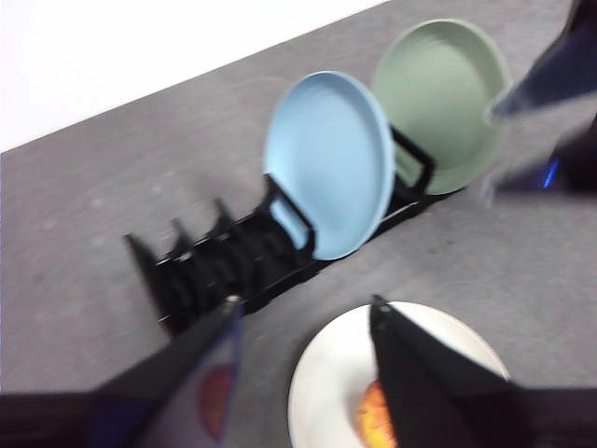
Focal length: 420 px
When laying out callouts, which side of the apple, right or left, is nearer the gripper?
Left.
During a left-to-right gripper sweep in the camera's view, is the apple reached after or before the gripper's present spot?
After.
